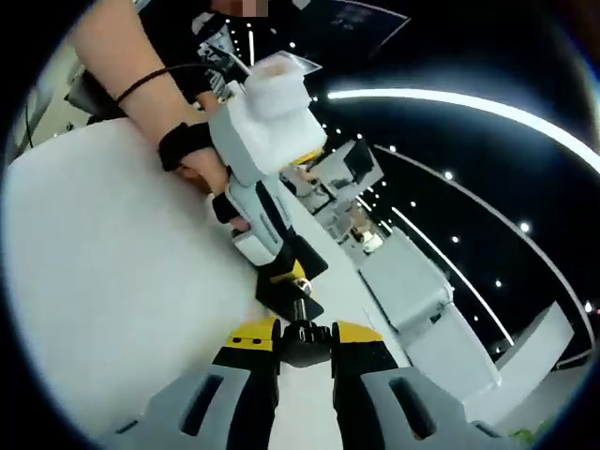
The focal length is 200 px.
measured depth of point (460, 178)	263.0 centimeters
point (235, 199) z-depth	13.0 centimeters
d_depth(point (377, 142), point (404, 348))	387.3 centimeters
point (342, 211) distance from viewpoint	376.4 centimeters
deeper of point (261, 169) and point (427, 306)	point (427, 306)
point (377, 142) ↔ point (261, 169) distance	511.0 centimeters
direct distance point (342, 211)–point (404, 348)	327.4 centimeters
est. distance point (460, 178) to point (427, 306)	317.8 centimeters
